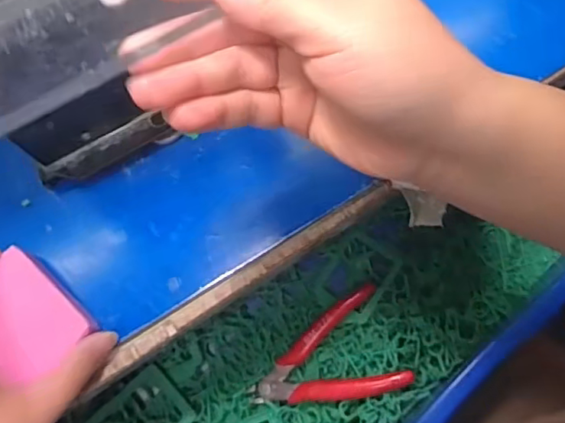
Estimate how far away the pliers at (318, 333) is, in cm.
42.0
